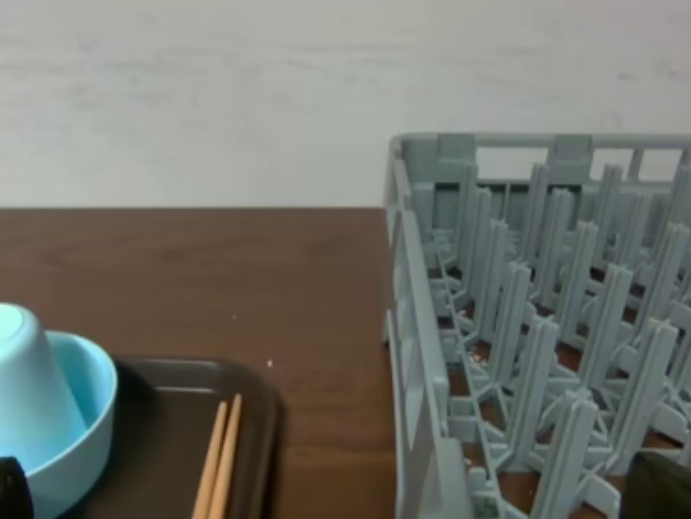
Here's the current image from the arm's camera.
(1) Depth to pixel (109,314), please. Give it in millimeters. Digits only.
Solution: 445
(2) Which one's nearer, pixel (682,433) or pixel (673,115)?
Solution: pixel (682,433)
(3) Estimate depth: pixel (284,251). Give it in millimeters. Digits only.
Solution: 541
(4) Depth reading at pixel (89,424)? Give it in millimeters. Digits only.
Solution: 305
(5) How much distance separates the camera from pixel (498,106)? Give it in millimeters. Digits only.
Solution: 582
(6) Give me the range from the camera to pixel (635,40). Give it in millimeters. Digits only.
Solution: 560
